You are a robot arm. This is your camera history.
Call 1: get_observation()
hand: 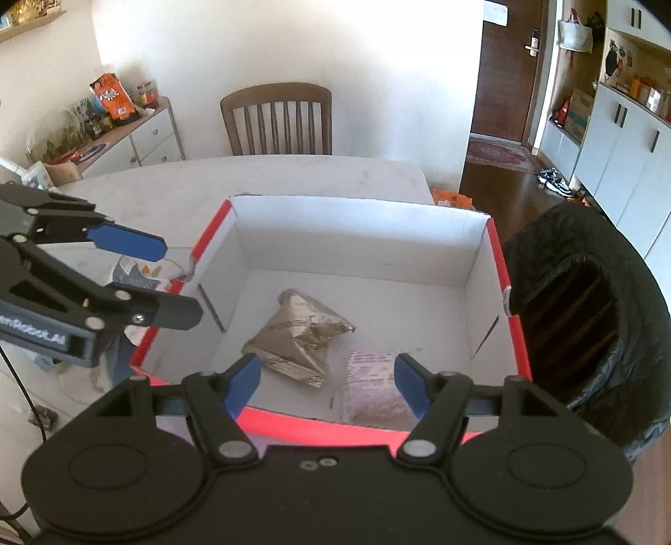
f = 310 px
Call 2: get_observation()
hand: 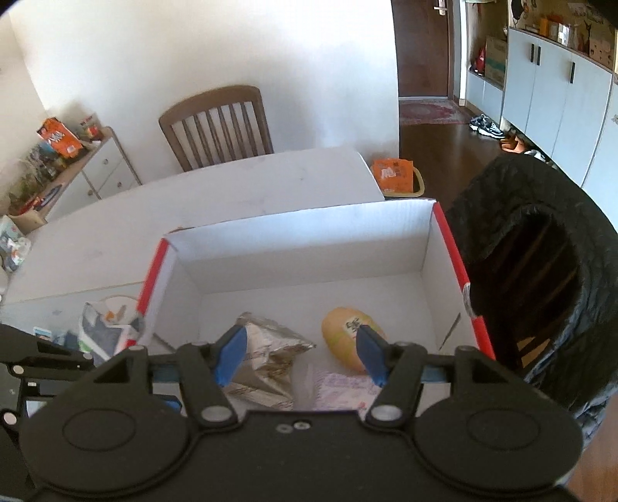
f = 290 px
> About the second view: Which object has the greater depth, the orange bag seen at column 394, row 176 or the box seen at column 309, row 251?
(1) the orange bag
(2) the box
1
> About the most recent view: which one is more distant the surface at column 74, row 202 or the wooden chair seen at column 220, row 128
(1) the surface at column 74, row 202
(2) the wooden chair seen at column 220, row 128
2
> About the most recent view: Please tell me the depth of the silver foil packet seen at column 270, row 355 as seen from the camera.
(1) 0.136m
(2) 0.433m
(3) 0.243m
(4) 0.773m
3
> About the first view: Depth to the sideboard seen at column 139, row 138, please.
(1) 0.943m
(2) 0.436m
1
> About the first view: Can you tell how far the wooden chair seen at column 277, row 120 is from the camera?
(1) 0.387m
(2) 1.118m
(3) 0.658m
2
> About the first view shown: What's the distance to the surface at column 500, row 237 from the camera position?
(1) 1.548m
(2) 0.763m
1
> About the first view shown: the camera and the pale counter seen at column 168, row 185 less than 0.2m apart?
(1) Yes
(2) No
2
